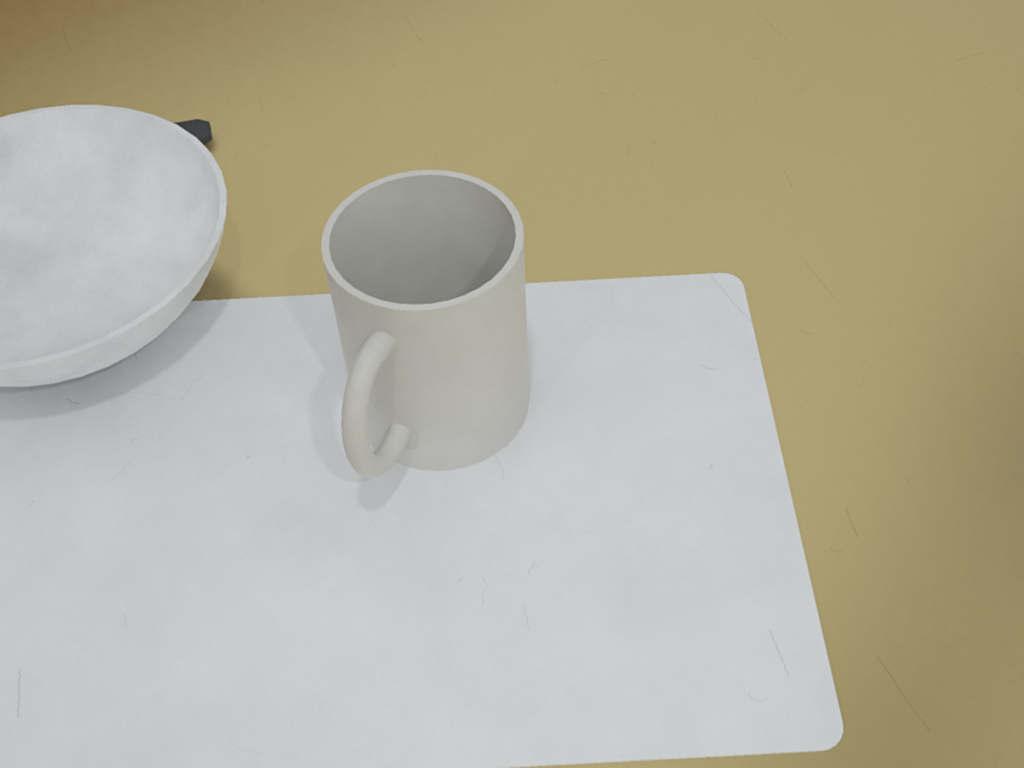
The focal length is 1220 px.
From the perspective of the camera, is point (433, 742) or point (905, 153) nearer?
point (433, 742)

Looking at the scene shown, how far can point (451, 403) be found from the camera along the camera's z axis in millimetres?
499

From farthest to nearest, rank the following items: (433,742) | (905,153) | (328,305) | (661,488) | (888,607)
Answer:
(905,153)
(328,305)
(661,488)
(888,607)
(433,742)

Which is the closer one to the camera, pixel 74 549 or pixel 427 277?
pixel 74 549

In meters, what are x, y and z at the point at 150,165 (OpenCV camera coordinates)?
(-0.184, -0.111, 0.624)

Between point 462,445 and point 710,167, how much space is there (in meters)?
0.234

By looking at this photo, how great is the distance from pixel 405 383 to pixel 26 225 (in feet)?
0.859

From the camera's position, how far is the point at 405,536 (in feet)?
1.682

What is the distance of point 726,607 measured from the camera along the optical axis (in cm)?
48.7

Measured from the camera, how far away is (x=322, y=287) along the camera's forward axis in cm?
60.9

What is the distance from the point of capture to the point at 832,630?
1.574ft

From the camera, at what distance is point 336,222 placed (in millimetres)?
489

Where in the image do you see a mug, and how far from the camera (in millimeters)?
(434,351), 473 millimeters

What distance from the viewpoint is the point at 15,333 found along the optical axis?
0.589 m

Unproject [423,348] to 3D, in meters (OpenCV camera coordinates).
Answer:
(-0.034, -0.014, 0.472)

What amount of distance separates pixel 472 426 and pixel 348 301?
3.24 inches

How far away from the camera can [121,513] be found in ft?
1.723

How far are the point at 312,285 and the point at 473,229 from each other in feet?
0.403
